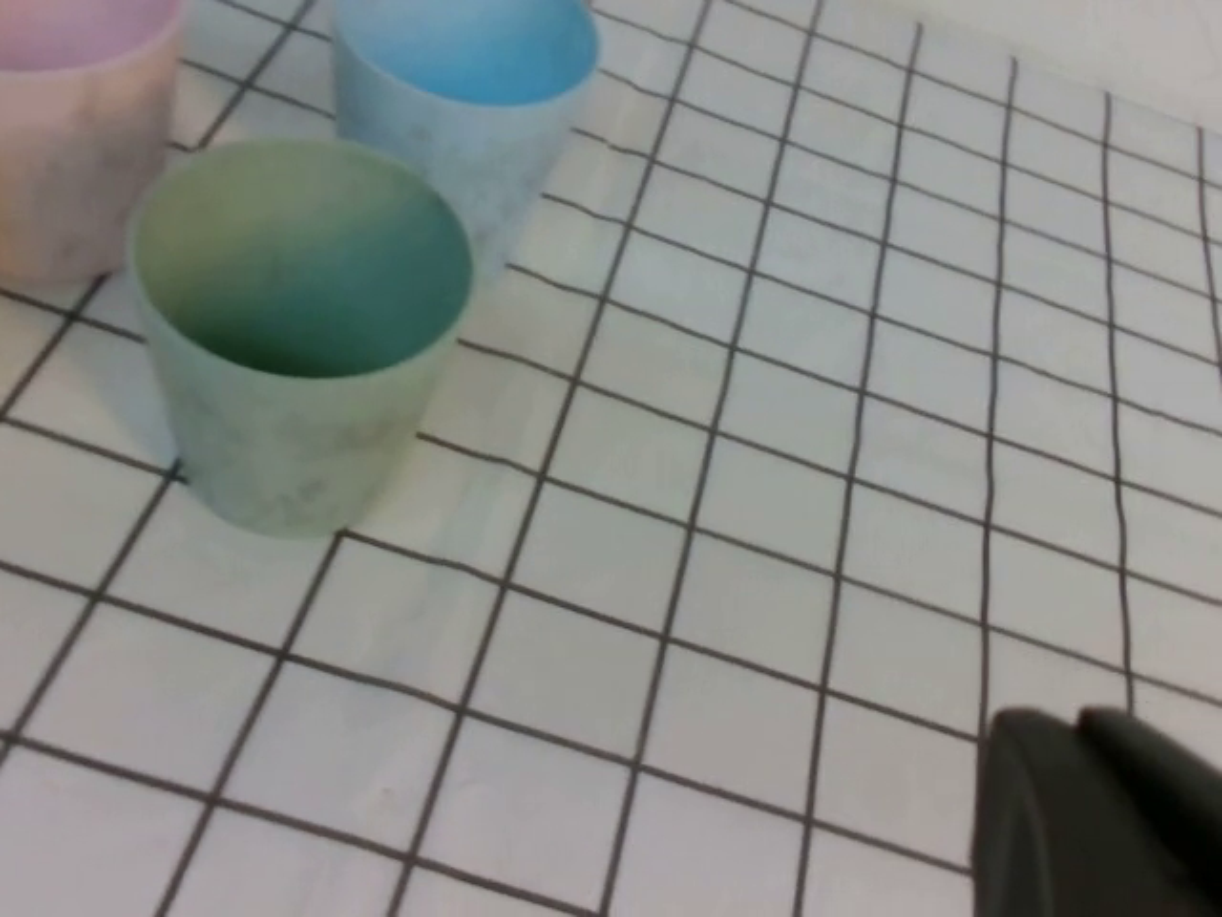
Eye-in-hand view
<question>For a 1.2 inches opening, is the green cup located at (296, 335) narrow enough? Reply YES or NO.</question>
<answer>NO.</answer>
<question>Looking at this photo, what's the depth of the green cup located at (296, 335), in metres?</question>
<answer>0.324 metres.</answer>
